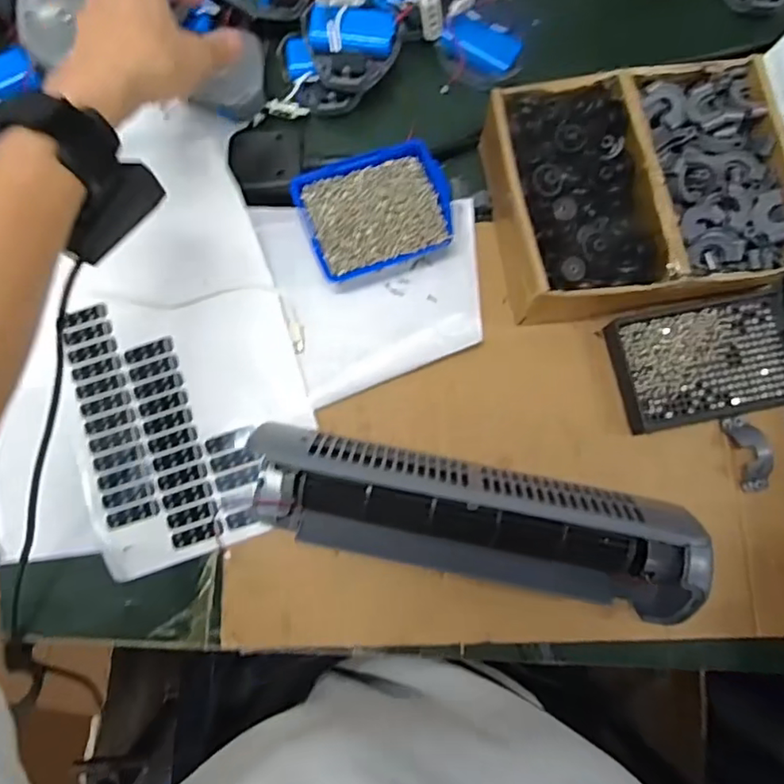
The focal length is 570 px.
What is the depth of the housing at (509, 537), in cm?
40.1
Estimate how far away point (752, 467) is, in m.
0.424
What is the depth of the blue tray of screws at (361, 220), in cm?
44.4
